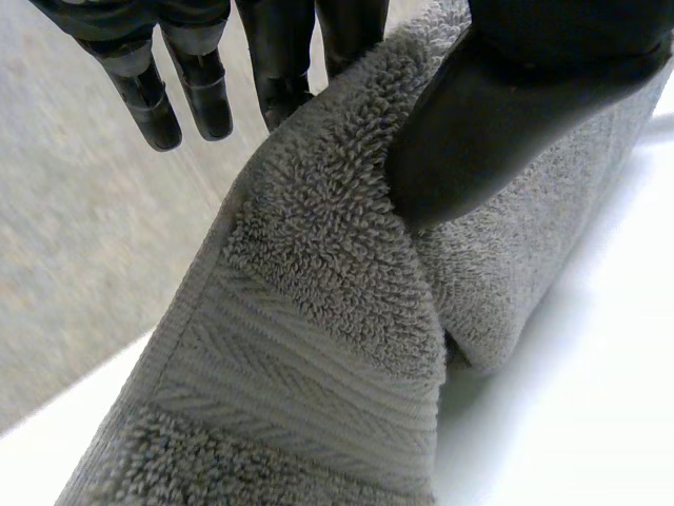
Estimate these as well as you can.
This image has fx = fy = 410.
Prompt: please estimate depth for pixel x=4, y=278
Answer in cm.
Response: approximately 55.7 cm

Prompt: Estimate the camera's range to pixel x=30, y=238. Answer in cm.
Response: approximately 56.9 cm

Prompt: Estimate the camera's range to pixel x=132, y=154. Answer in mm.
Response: approximately 631 mm

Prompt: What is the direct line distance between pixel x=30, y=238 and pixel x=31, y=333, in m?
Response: approximately 0.134 m

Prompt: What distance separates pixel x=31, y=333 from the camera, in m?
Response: approximately 0.578 m

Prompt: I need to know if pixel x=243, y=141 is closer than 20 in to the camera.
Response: no

